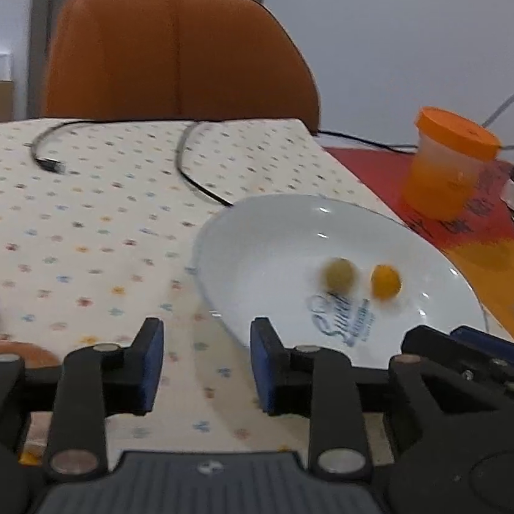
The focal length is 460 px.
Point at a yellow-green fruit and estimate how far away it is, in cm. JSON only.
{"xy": [338, 275], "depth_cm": 31.9}
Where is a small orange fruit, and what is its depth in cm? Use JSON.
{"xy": [387, 281], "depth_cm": 31.7}
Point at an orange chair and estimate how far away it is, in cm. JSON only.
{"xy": [177, 54], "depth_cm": 68.5}
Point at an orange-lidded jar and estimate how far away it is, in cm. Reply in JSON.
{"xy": [450, 167], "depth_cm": 43.8}
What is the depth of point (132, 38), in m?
0.614
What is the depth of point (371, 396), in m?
0.093
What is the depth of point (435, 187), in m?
0.458
